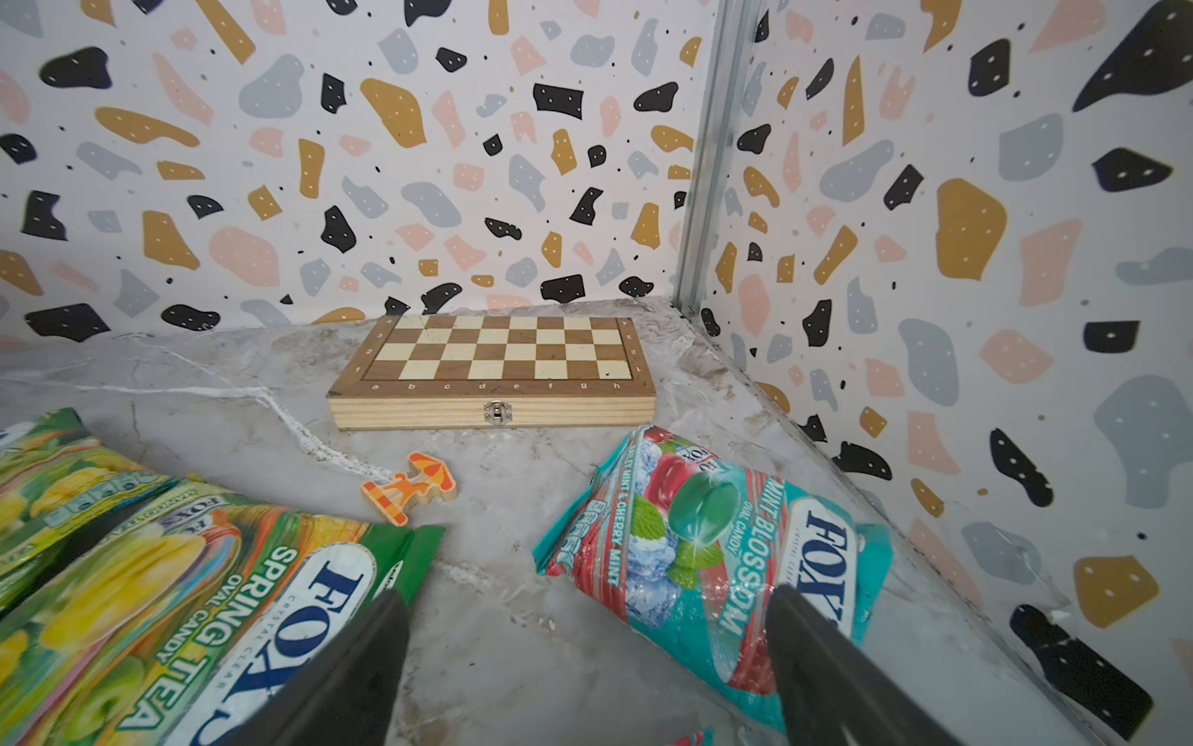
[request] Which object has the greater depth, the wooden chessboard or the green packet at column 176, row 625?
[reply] wooden chessboard
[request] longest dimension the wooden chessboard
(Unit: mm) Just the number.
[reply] 236
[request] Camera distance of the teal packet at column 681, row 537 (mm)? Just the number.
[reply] 205
